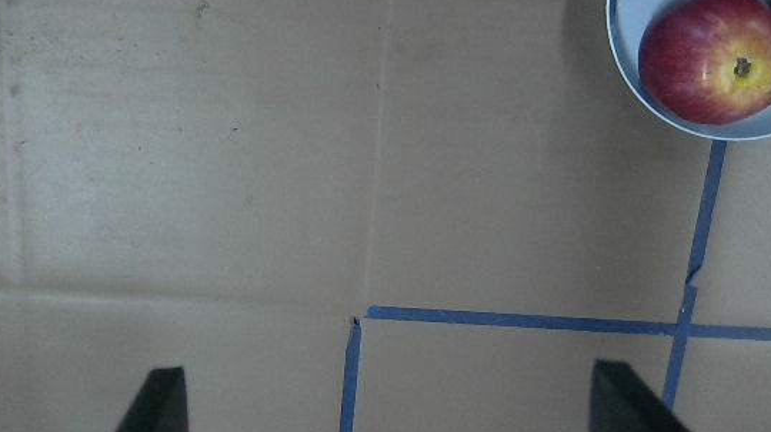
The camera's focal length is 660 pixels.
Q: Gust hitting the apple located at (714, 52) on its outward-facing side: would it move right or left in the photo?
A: Left.
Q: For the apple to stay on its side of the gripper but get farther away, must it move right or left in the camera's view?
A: Right.
